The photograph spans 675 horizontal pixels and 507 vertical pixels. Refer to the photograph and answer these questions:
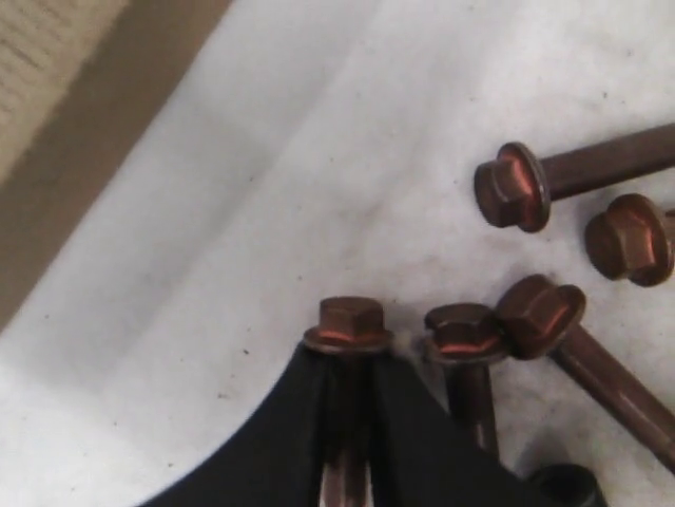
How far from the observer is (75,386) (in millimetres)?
124

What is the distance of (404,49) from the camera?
122mm

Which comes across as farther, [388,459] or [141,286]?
[141,286]

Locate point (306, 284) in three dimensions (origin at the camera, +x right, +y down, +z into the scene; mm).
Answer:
(-8, 13, 123)

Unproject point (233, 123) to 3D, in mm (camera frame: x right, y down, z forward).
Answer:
(-25, -25, 122)

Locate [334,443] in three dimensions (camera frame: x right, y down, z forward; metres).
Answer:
(-0.001, 0.043, 0.106)

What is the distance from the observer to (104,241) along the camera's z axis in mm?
123

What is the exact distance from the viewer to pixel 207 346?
12.3 cm

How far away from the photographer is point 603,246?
112mm

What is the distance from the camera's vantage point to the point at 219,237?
0.403 ft

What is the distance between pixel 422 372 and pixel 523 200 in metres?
0.041

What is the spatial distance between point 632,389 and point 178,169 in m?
0.113

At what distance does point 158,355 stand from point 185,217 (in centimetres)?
3.3

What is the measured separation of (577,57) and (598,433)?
0.288ft

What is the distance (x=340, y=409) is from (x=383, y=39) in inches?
3.26

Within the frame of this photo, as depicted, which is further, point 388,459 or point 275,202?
point 275,202

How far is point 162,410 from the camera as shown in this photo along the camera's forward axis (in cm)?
12.4

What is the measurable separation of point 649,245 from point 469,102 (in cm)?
4.9

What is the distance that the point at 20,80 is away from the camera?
8.2 centimetres

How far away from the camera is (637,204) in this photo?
4.30 inches
